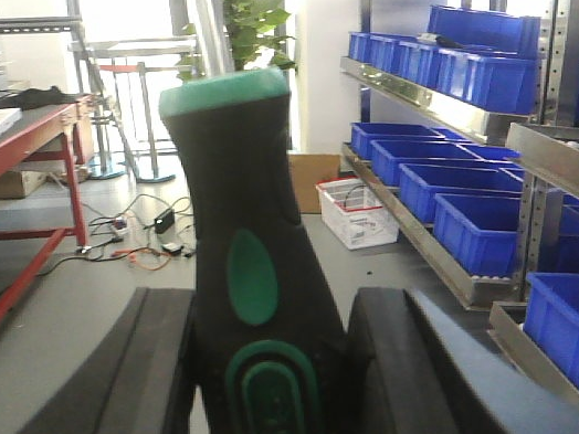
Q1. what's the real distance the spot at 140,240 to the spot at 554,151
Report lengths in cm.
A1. 226.8

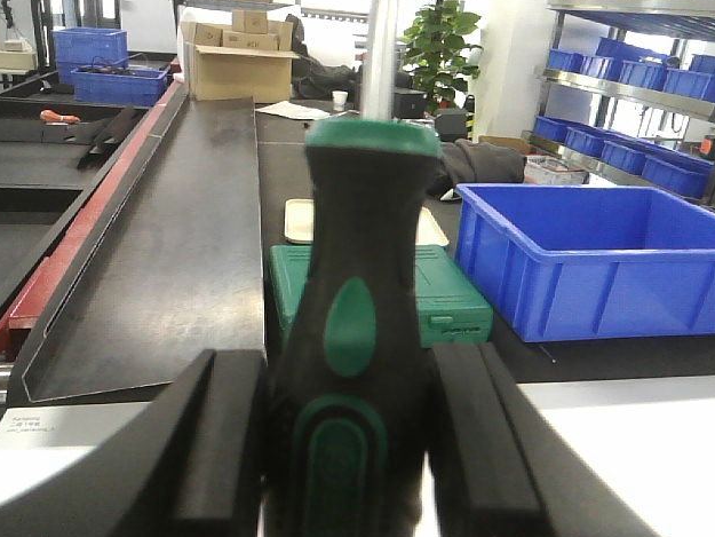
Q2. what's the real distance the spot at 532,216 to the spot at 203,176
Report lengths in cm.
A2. 85.6

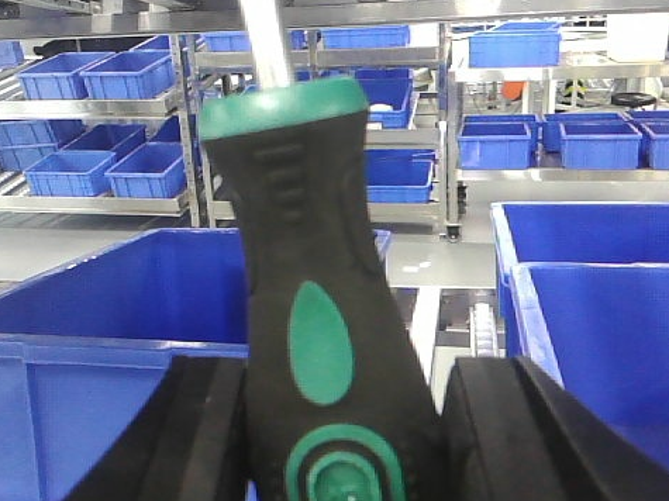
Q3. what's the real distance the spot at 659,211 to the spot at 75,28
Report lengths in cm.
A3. 94.0

